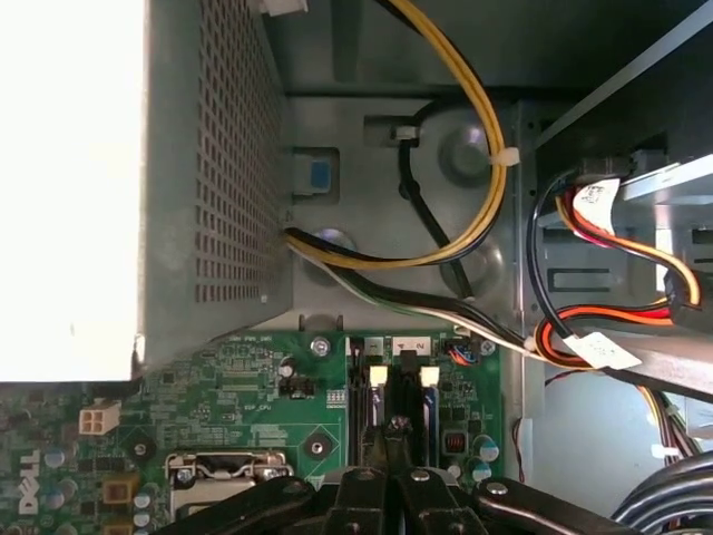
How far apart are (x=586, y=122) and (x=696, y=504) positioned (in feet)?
0.426

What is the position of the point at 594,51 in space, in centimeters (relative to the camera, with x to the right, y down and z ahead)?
(8.8, -8.2, 16.1)

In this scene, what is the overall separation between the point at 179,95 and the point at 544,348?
15.8 centimetres

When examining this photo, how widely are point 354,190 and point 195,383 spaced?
4.38 inches

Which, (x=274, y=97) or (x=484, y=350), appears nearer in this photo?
(x=274, y=97)

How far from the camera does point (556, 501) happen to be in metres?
0.095

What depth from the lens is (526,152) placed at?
0.203m

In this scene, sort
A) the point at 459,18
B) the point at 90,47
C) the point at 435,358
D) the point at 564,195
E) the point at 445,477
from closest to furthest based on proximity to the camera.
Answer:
the point at 90,47 < the point at 445,477 < the point at 459,18 < the point at 564,195 < the point at 435,358

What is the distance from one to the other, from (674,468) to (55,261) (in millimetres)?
181

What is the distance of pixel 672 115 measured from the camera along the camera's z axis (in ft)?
0.387

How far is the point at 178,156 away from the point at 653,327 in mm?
140

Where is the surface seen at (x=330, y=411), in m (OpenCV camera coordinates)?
(-0.011, 0.060, 0.190)

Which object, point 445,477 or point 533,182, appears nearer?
point 445,477

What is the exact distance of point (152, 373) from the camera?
18.9cm

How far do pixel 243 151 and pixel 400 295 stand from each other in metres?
0.105

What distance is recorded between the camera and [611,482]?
20.9 centimetres

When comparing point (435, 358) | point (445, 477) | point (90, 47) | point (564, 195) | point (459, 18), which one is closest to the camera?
point (90, 47)

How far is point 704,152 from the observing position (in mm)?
108

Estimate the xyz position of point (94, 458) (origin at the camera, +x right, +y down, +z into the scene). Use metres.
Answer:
(-0.111, 0.079, 0.186)

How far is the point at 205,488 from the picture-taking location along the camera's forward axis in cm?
18.3

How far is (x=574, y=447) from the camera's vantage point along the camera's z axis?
209 millimetres

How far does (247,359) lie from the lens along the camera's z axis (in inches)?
7.50

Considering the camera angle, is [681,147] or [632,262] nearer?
[681,147]
